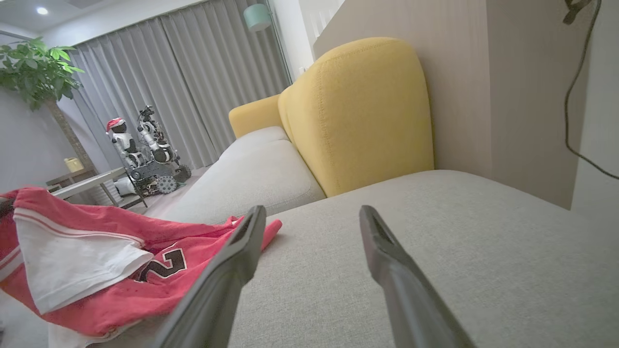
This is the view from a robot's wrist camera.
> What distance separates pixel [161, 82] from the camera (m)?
approximately 3.26 m
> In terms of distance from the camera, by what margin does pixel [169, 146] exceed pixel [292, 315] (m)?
approximately 2.58 m
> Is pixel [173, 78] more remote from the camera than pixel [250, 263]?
yes
